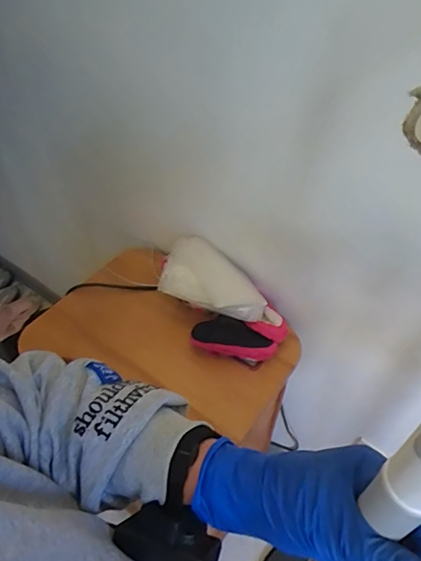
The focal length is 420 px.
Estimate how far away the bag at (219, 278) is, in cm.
83.4
